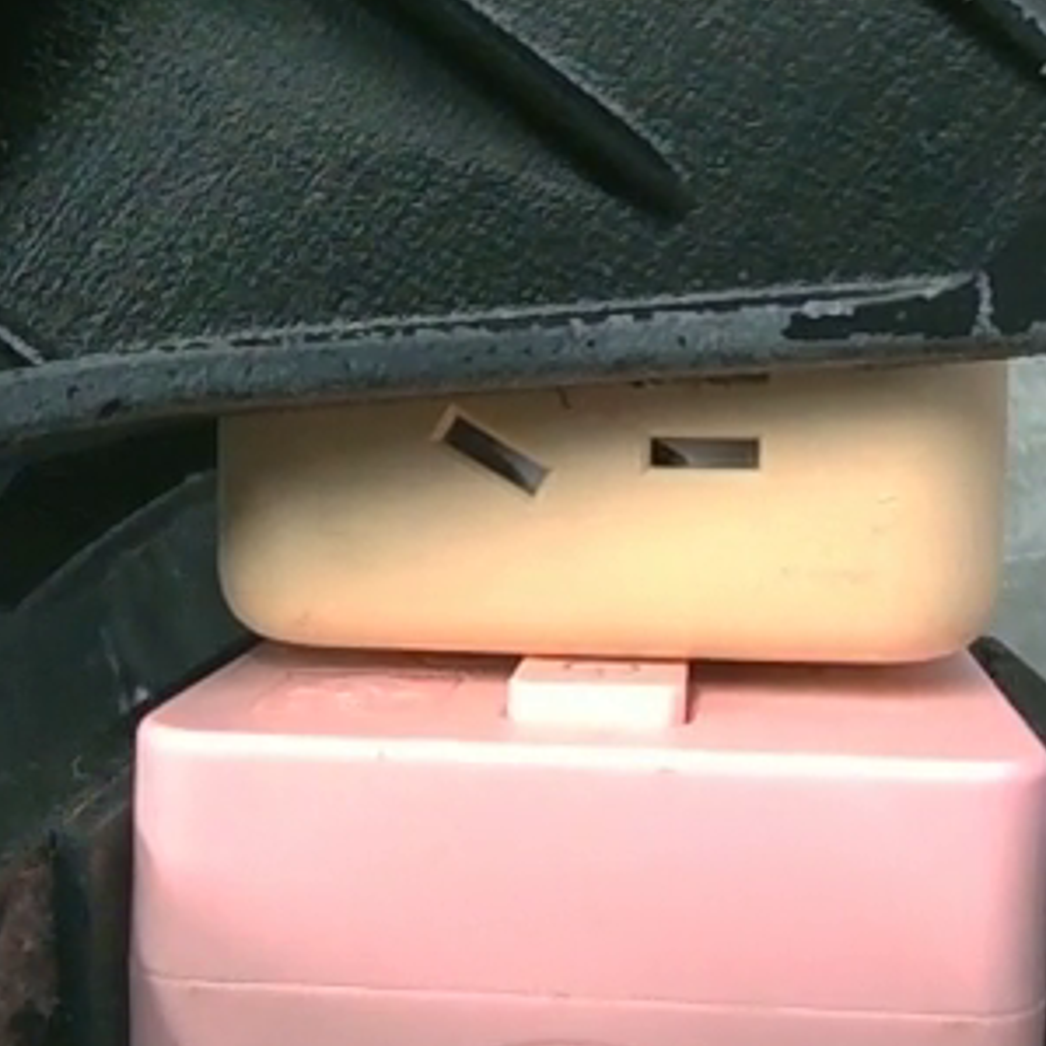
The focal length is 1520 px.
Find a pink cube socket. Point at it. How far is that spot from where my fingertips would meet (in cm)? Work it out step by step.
Where the fingertips would meet: pixel (622, 667), depth ≈ 14.9 cm
Pink cube socket: pixel (585, 1023), depth ≈ 9.7 cm
Forward = object depth − fingertip depth = 9.7 − 14.9 = -5.2 cm
Right of the fingertips ≈ 0.0 cm
Down from the fingertips ≈ 1.6 cm
Distance = √(forward² + right² + down²) = √((-5.2)² + 0.0² + 1.6²) = 5.4 cm
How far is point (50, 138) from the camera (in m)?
0.092
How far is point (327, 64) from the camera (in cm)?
9.2
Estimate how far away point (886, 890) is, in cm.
9.6
